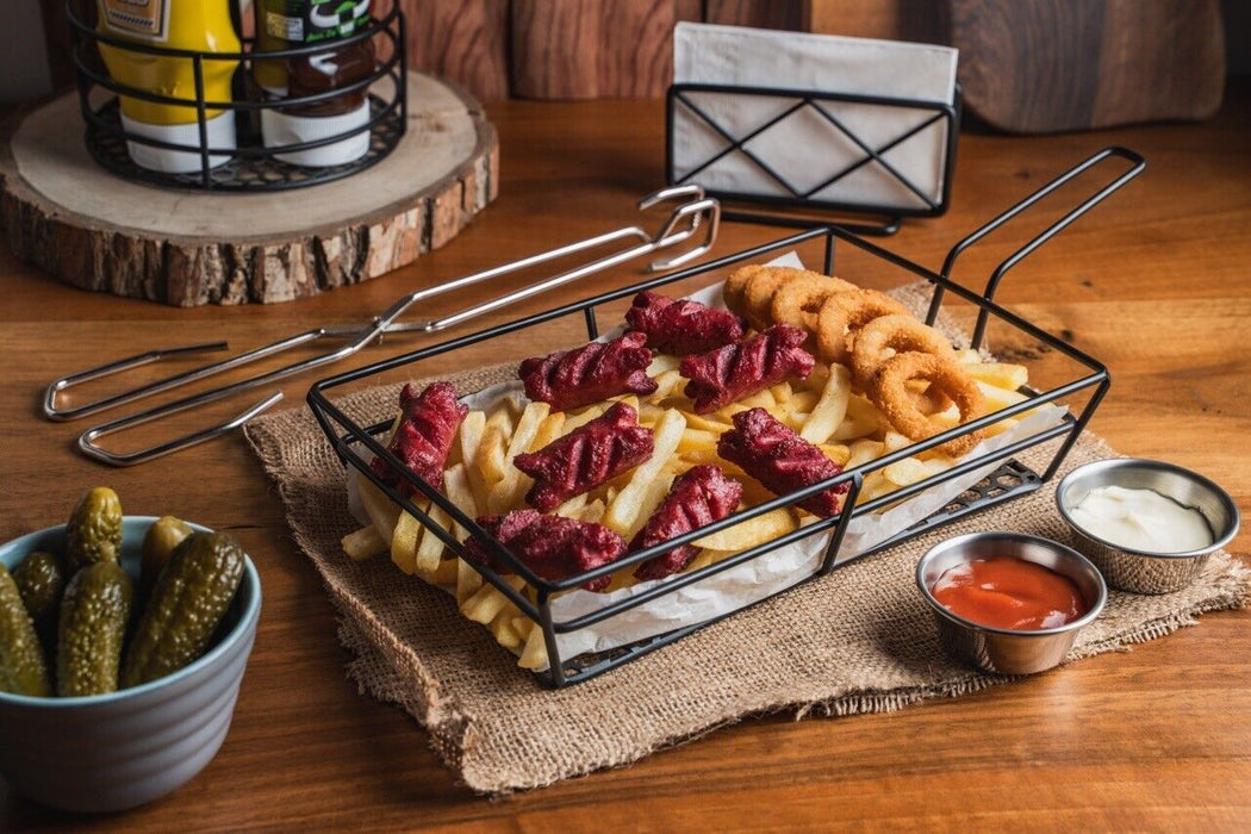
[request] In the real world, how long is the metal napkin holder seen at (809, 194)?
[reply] About 5.7 inches.
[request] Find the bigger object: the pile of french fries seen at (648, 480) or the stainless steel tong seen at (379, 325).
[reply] The stainless steel tong.
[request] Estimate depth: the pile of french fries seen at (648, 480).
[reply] About 30.8 inches.
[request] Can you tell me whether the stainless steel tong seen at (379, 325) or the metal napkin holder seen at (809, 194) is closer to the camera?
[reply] The stainless steel tong.
